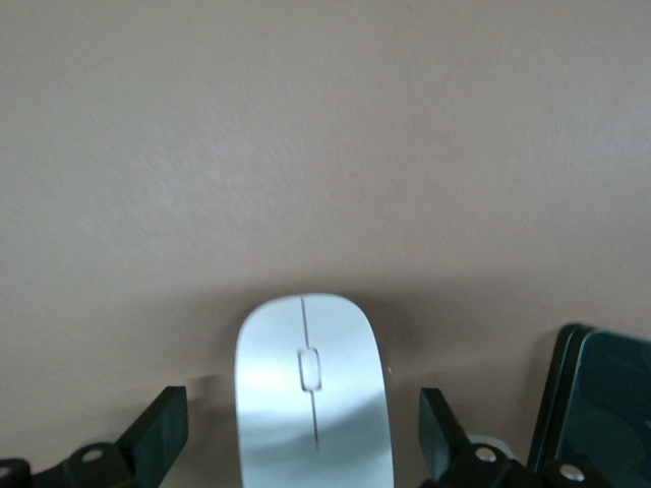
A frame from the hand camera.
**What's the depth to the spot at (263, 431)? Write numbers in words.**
fourteen centimetres

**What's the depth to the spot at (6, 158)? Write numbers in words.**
sixteen centimetres

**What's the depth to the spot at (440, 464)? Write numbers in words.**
twelve centimetres

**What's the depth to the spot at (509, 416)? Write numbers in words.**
eighteen centimetres

